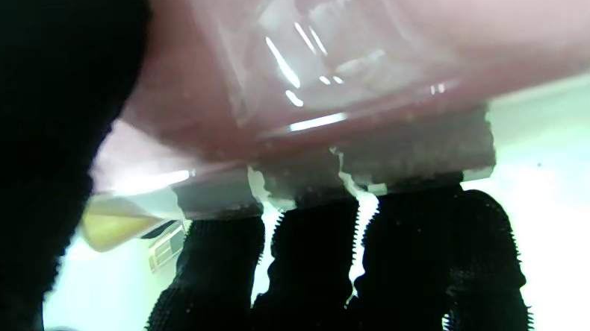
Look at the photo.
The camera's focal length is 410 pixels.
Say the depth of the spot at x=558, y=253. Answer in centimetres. 51.7 centimetres
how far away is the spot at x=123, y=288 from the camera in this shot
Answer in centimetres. 90.0 centimetres
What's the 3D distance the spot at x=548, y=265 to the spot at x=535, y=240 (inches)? 1.3 inches
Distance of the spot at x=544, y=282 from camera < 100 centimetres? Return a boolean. true
